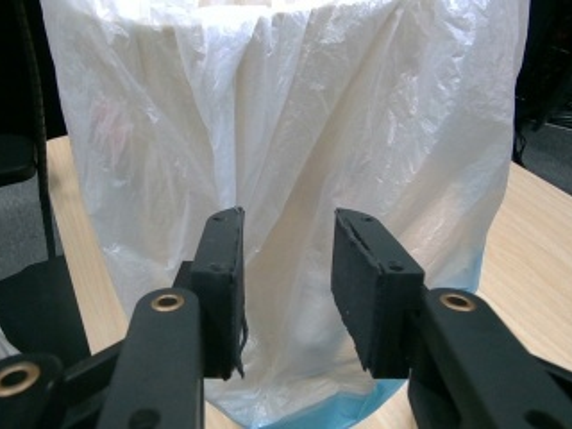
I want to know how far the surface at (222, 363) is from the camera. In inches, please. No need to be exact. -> about 3 inches
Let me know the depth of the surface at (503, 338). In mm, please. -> about 64 millimetres
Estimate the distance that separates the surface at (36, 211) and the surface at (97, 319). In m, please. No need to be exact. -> about 1.17 metres
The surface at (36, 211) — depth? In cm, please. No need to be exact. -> about 129 centimetres
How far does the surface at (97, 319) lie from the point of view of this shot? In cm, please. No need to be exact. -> about 36 centimetres
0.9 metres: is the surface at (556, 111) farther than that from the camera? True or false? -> true
